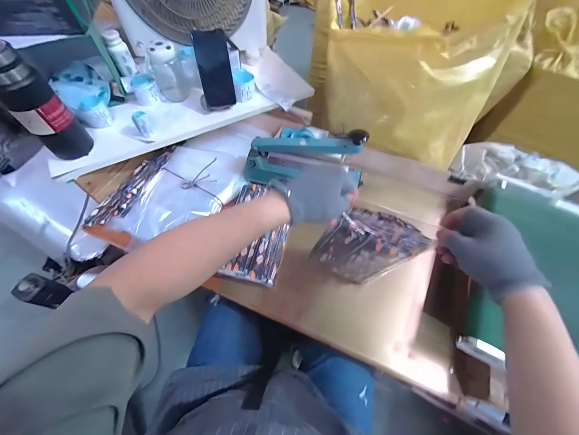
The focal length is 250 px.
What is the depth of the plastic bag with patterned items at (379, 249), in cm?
46.4
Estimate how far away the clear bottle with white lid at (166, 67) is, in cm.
63.6
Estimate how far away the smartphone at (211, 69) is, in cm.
61.6
